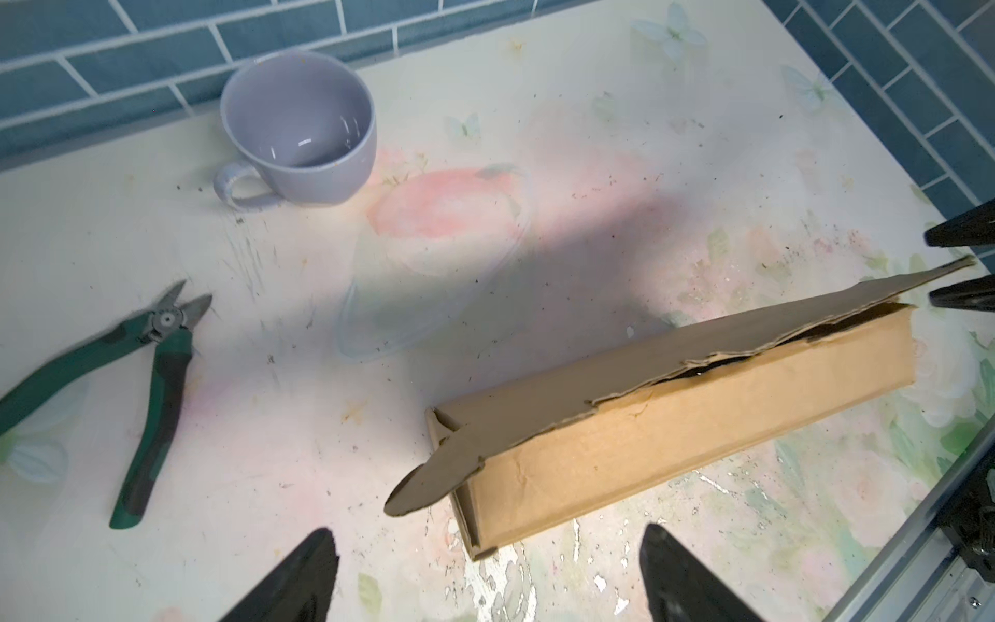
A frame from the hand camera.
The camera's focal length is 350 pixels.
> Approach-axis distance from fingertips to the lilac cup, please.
12.6in
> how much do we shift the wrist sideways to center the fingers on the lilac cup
left: 6.8in
